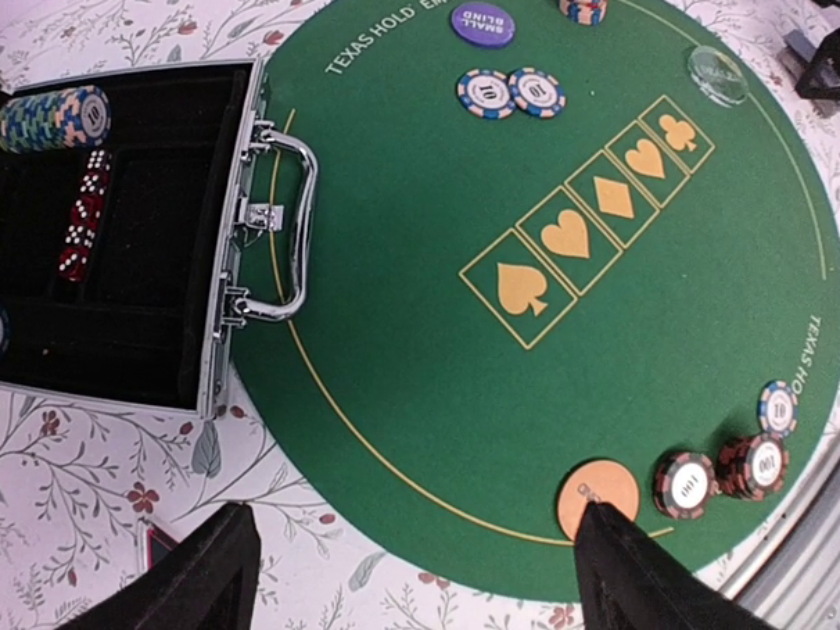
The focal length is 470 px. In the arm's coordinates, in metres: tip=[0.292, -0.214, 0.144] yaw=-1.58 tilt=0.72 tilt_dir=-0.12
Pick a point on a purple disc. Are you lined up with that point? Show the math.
Purple disc: pixel (483, 25)
Going straight down, the gripper lands at: (391, 468)
Gap right in the image ≈ 0.059 m
Gap up in the image ≈ 0.289 m
Image right, in the arm's axes = (cos(yaw), sin(yaw)) = (cos(-1.58), sin(-1.58)) = (-0.009, -1.000)
Image up, in the arm's axes = (-sin(yaw), cos(yaw)) = (1.000, -0.009)
Move = gap right × image right + gap up × image up = 0.059 × (-0.009, -1.000) + 0.289 × (1.000, -0.009) = (0.288, -0.062) m
Goal = tip + move = (0.292, -0.214) + (0.288, -0.062) = (0.580, -0.276) m
Length of the move = √(0.288² + (-0.062)²) = 0.295 m
Lined up (within 0.02 m)? 0.295 ≥ 0.02, so no
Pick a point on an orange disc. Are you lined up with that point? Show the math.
Orange disc: pixel (603, 480)
Going straight down, the gripper lands at: (391, 468)
Gap right in the image ≈ 0.113 m
Gap up in the image ≈ -0.012 m
Image right, in the arm's axes = (cos(yaw), sin(yaw)) = (cos(-1.58), sin(-1.58)) = (-0.009, -1.000)
Image up, in the arm's axes = (-sin(yaw), cos(yaw)) = (1.000, -0.009)
Move = gap right × image right + gap up × image up = 0.113 × (-0.009, -1.000) + (-0.012) × (1.000, -0.009) = (-0.013, -0.113) m
Goal = tip + move = (0.292, -0.214) + (-0.013, -0.113) = (0.279, -0.327) m
Length of the move = √((-0.013)² + (-0.113)²) = 0.114 m
Lined up (within 0.02 m)? 0.114 ≥ 0.02, so no
